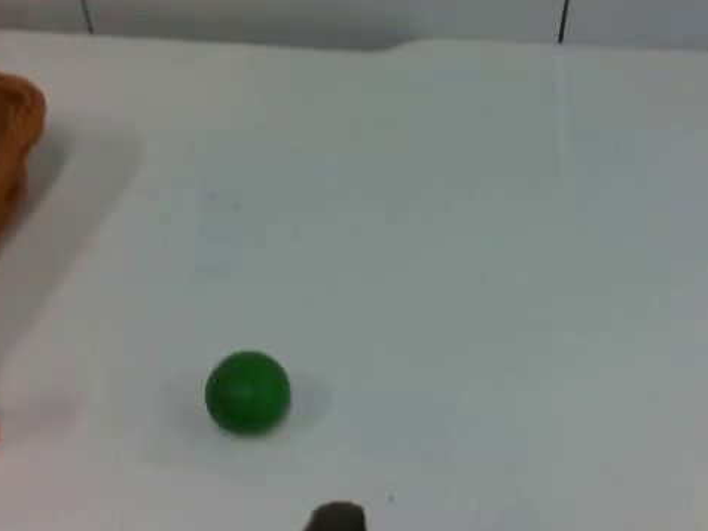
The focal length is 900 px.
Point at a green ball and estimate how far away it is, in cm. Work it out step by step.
Location: (249, 388)
Opposite edges: (206, 393), (289, 393)
Apparent size = 289 - 206 = 83 px
True size ≈ 4.3 cm
Depth = focal length · true size / apparent size = 900 · 4.3 / 83 = 46.6 cm
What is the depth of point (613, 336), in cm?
54.3
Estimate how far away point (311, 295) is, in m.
0.562
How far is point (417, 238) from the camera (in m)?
0.601
